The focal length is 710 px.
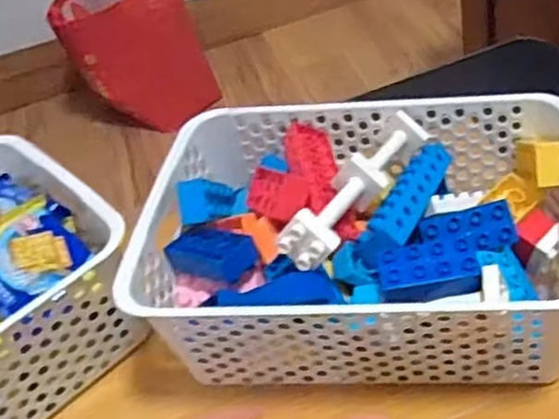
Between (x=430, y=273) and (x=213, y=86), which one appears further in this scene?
(x=213, y=86)

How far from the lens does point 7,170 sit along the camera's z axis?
2.137 ft

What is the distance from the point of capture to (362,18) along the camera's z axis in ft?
6.484

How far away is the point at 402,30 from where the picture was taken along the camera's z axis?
1.864 m

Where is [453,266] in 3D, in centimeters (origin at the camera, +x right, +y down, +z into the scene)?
(10.8, 3.6, 43.3)

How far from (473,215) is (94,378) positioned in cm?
30.9

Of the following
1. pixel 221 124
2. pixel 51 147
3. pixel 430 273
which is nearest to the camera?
pixel 430 273

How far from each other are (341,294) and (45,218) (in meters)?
0.234

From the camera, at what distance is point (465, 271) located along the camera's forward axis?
16.99 inches

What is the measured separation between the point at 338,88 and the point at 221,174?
1203 mm

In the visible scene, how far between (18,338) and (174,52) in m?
1.232

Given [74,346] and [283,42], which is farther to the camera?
[283,42]

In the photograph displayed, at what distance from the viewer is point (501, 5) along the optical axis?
1.250 metres

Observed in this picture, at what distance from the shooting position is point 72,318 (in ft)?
1.710

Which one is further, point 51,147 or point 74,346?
point 51,147

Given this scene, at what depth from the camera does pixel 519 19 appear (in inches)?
47.93

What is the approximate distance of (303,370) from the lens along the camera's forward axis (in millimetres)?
510

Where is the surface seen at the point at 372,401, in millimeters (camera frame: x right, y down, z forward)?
(66, 135, 498)

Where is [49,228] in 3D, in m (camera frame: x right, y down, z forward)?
(-0.167, 0.014, 0.560)

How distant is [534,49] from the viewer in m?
1.181

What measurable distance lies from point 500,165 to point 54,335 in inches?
14.11

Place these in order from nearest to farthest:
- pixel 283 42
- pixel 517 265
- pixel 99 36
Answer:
pixel 517 265, pixel 99 36, pixel 283 42

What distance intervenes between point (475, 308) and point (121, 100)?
4.525 feet
